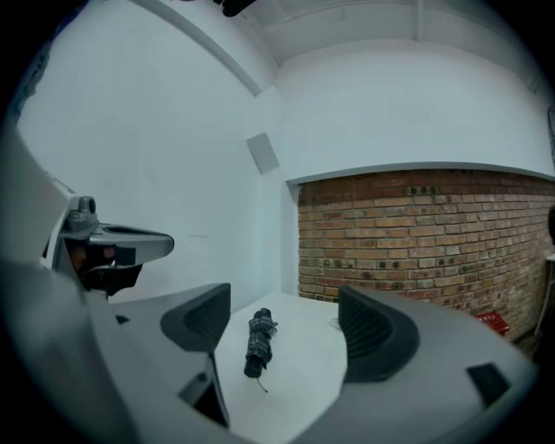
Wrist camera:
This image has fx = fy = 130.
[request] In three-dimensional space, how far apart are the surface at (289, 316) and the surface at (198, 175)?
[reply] 66.8 centimetres
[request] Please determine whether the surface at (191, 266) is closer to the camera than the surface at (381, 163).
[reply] yes
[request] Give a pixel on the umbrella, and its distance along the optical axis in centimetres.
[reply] (258, 342), 24.7 centimetres
